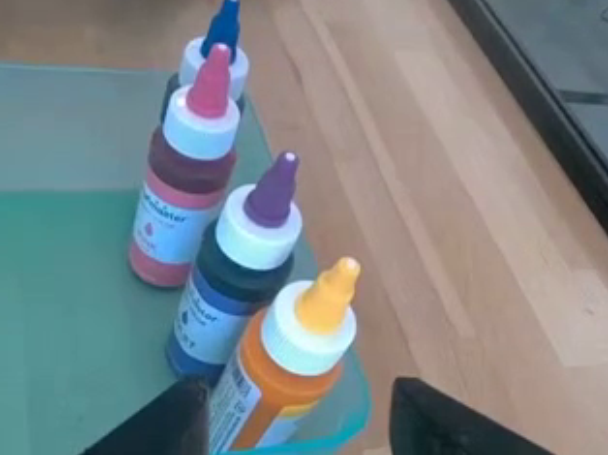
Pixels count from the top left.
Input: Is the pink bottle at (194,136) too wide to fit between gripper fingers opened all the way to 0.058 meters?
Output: No.
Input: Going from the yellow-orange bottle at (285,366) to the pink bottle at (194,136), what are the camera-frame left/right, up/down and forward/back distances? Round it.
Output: Left: 0.03 meters; up: 0.08 meters; forward: 0.04 meters.
